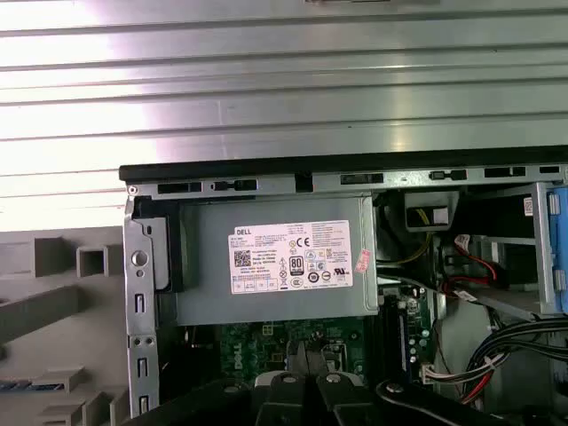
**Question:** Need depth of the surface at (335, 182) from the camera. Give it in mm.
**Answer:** 217 millimetres

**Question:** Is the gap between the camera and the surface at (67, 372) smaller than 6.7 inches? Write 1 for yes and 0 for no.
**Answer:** 0

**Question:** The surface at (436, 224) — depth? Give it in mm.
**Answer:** 232 millimetres

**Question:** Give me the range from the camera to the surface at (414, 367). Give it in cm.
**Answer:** 35.2 centimetres

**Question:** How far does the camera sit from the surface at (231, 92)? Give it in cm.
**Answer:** 38.6 centimetres

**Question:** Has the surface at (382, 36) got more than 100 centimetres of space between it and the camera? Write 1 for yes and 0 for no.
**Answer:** 0

